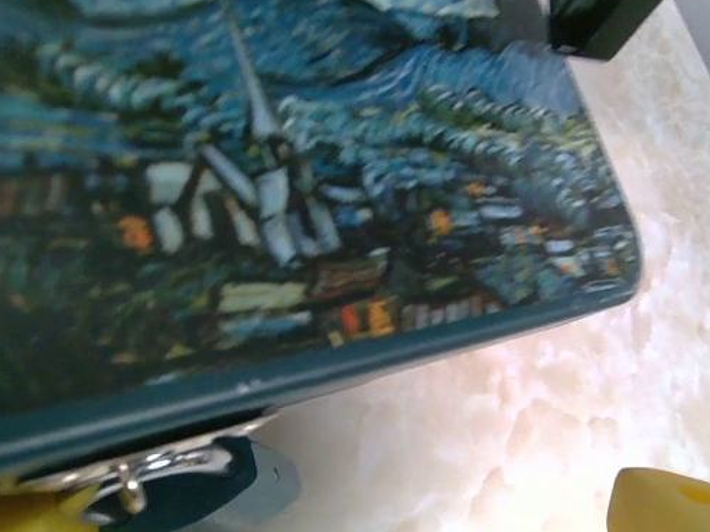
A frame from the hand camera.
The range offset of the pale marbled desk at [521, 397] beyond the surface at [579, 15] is 3.6 in.
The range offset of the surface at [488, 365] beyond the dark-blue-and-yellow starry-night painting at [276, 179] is 4.8 in.
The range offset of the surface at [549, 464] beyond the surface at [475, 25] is 3.5 in.
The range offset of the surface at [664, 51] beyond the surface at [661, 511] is 13.8 in.
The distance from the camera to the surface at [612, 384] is 8.4 in.
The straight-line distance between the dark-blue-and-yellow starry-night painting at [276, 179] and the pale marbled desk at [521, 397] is 5.9 in.
